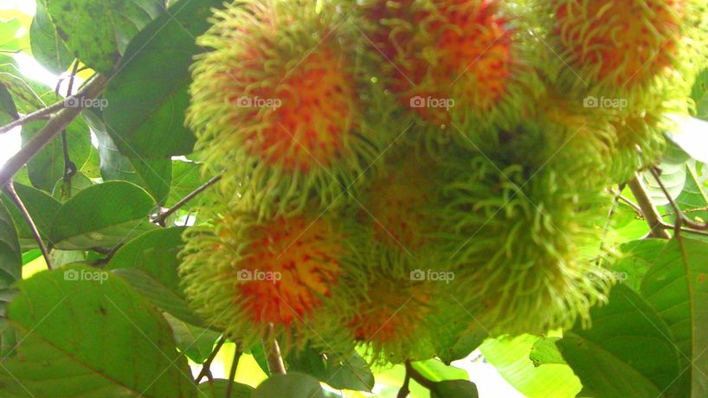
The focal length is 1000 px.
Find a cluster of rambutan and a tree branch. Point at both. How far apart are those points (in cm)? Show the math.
Cluster of rambutan: at (436, 131), depth: about 25.7 cm
Tree branch: at (28, 221), depth: about 32.2 cm
Gap in the image plane: about 13.3 cm
Depth gap = 32.2 - 25.7 = 6.5 cm
Straight-line distance = sqrt(gap in the image plane^2 + depth gap^2) = sqrt(13.3^2 + 6.5^2) = 14.8 cm
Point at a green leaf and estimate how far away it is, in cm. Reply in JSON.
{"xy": [171, 55], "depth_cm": 29.2}
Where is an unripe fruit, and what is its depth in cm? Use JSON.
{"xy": [279, 102], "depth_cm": 24.9}
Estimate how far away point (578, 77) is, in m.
0.262
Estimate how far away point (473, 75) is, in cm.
24.9
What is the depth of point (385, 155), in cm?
26.0
